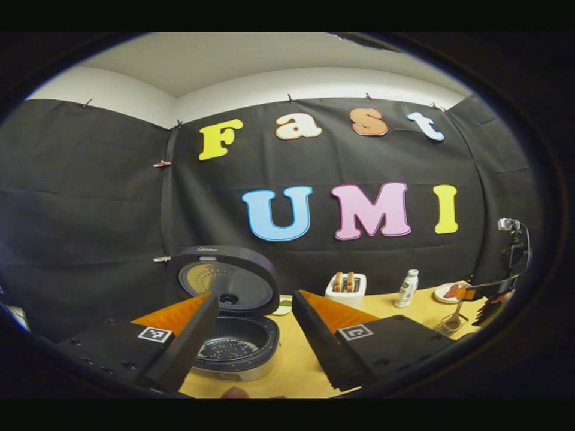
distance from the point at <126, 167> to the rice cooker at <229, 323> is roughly 1018 millimeters
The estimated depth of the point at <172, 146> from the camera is 1031 millimeters.
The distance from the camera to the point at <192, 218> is 974 millimeters.
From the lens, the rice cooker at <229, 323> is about 385 millimeters away.
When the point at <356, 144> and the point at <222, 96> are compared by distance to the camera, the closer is the point at <356, 144>.
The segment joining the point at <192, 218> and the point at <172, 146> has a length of 599 millimeters.
